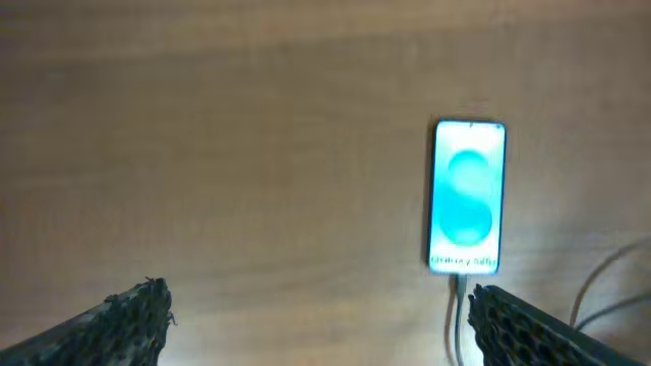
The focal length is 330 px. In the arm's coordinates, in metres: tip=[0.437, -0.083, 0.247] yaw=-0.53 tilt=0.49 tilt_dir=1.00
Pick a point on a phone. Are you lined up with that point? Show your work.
Phone: at (468, 198)
Where the gripper would land: (320, 223)
Offset right in the picture ≈ 0.157 m
Offset up in the picture ≈ 0.027 m
Picture right, in the arm's axes = (cos(yaw), sin(yaw)) = (cos(-0.53), sin(-0.53)) = (0.863, -0.506)
Picture up, in the arm's axes = (-sin(yaw), cos(yaw)) = (0.506, 0.863)
Move = offset right × picture right + offset up × picture up = 0.157 × (0.863, -0.506) + 0.027 × (0.506, 0.863) = (0.149, -0.056) m
Target = tip + move = (0.437, -0.083) + (0.149, -0.056) = (0.586, -0.139) m
Distance to move = √(0.149² + (-0.056)²) = 0.159 m
Lined up (within 0.02 m)? 0.159 ≥ 0.02, so no
